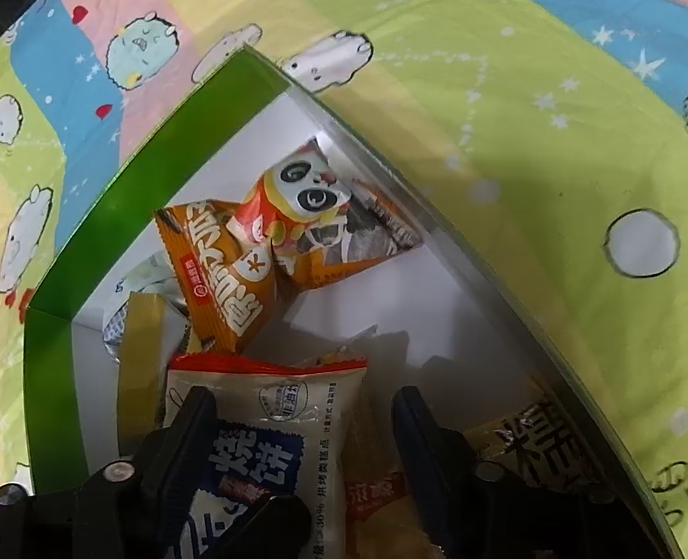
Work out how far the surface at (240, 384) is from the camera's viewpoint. about 4.6 inches
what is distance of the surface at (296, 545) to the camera about 3.3 inches
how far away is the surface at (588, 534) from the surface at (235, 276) about 5.1 inches
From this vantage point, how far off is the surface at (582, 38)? about 7.0 inches
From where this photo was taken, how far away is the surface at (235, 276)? about 5.5 inches
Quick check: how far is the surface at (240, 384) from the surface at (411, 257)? about 3.3 inches
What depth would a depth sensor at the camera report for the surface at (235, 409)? about 4.4 inches
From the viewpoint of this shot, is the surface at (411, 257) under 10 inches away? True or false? true
